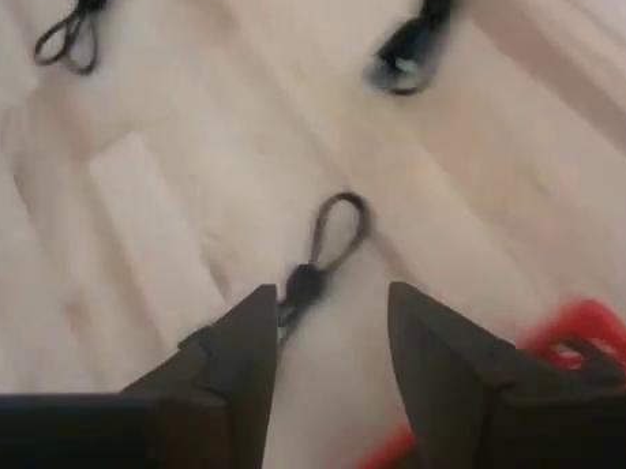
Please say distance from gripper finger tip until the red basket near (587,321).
~0.109 m

